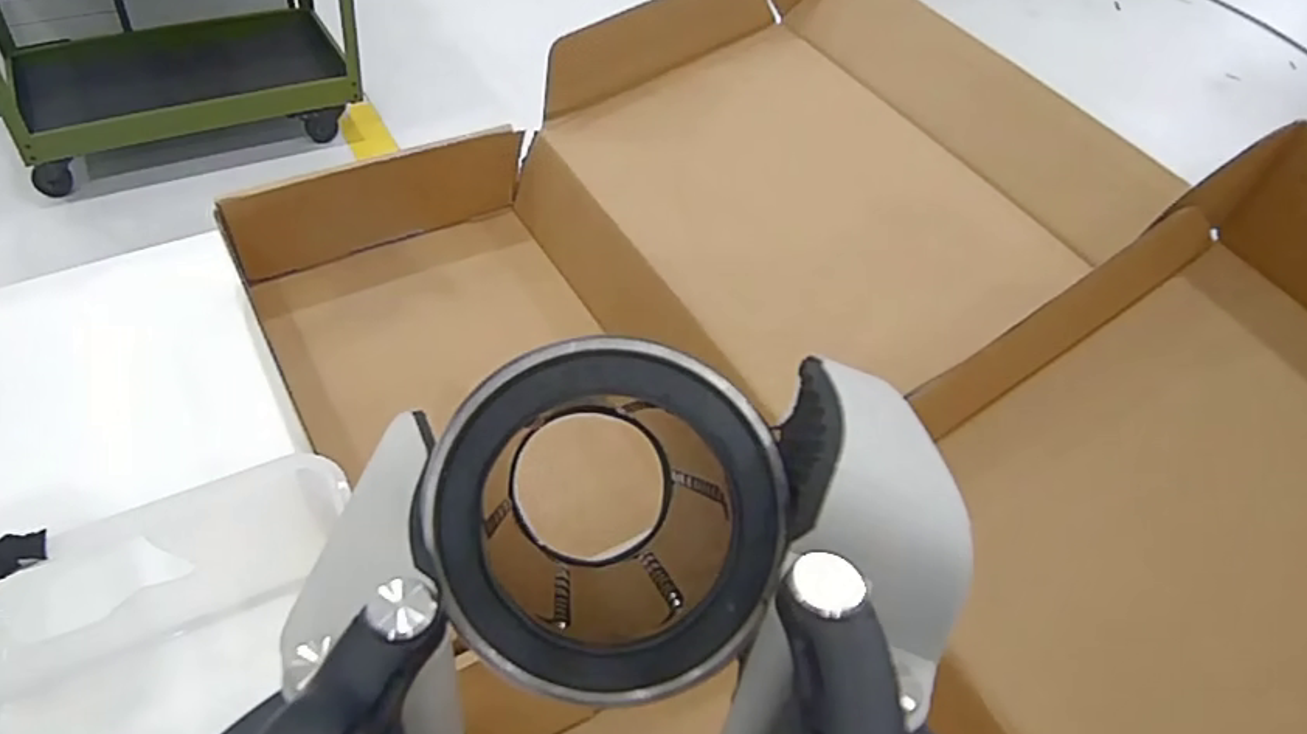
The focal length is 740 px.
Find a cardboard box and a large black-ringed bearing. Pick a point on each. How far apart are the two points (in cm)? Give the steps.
Cardboard box: pixel (1270, 657), depth ≈ 25.6 cm
Large black-ringed bearing: pixel (561, 379), depth ≈ 10.6 cm
Difference across the image ≈ 27.6 cm
Depth difference = 25.6 − 10.6 = 15.0 cm
Total distance = √(difference across the image² + depth difference²) = √(27.6² + 15.0²) = 31.4 cm
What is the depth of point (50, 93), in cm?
137.7
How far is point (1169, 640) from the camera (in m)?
0.272
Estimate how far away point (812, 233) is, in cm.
43.7
